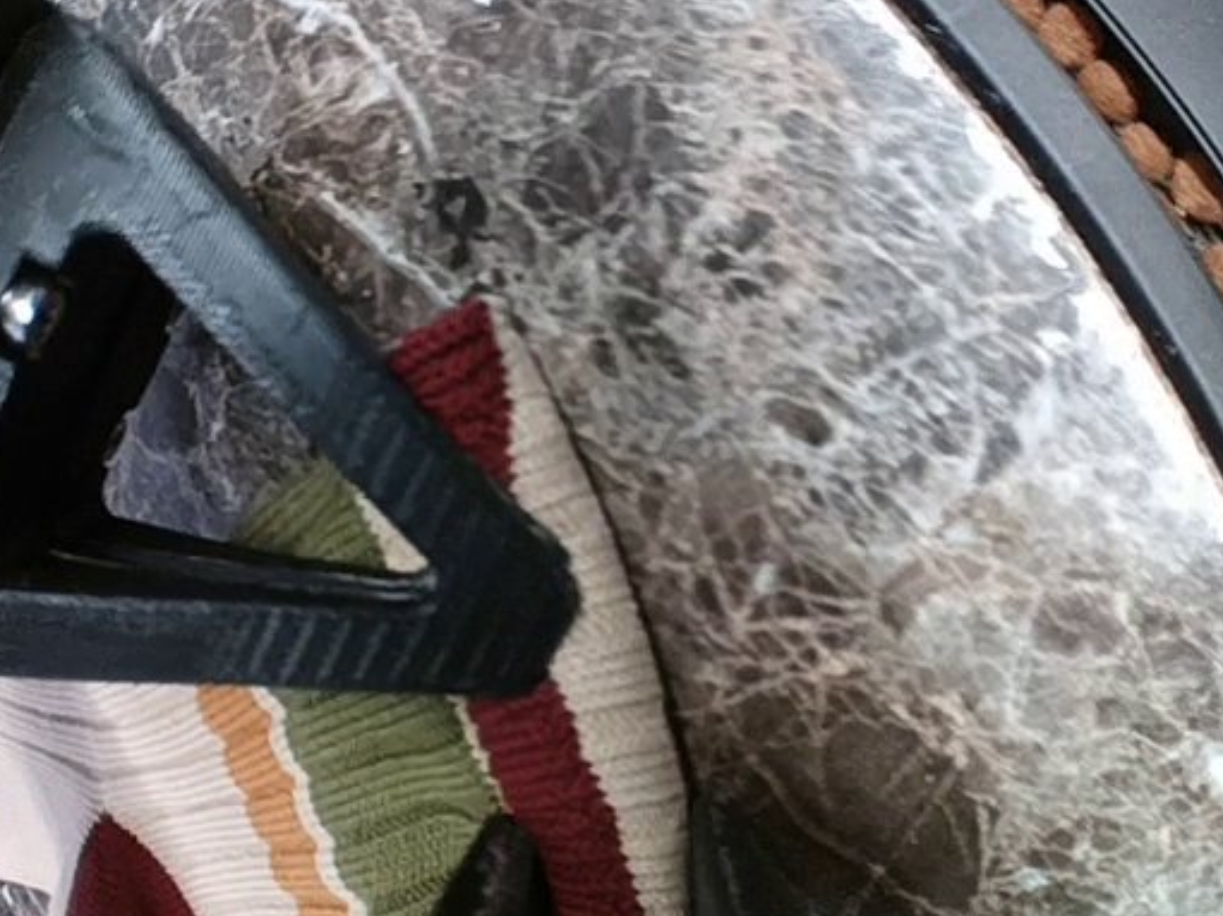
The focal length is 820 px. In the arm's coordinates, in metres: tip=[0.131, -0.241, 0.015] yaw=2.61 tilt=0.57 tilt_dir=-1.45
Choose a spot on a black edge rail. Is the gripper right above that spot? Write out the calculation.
Black edge rail: at (1034, 101)
Where the gripper would land: (636, 818)
Offset right in the image ≈ 0.051 m
Offset up in the image ≈ 0.087 m
Image right, in the arm's axes = (cos(yaw), sin(yaw)) = (cos(2.61), sin(2.61)) = (-0.862, 0.507)
Image up, in the arm's axes = (-sin(yaw), cos(yaw)) = (-0.507, -0.862)
Move = offset right × image right + offset up × image up = 0.051 × (-0.862, 0.507) + 0.087 × (-0.507, -0.862) = (-0.088, -0.049) m
Target = tip + move = (0.131, -0.241) + (-0.088, -0.049) = (0.043, -0.290) m
Length of the move = √((-0.088)² + (-0.049)²) = 0.101 m
Lined up (within 0.02 m)? 0.101 ≥ 0.02, so no
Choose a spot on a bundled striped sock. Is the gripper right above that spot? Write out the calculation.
Bundled striped sock: at (209, 833)
Where the gripper would land: (636, 818)
Offset right in the image ≈ -0.076 m
Offset up in the image ≈ -0.019 m
Image right, in the arm's axes = (cos(yaw), sin(yaw)) = (cos(2.61), sin(2.61)) = (-0.862, 0.507)
Image up, in the arm's axes = (-sin(yaw), cos(yaw)) = (-0.507, -0.862)
Move = offset right × image right + offset up × image up = -0.076 × (-0.862, 0.507) + (-0.019) × (-0.507, -0.862) = (0.075, -0.022) m
Target = tip + move = (0.131, -0.241) + (0.075, -0.022) = (0.206, -0.263) m
Length of the move = √(0.075² + (-0.022)²) = 0.078 m
Lined up (within 0.02 m)? 0.078 ≥ 0.02, so no
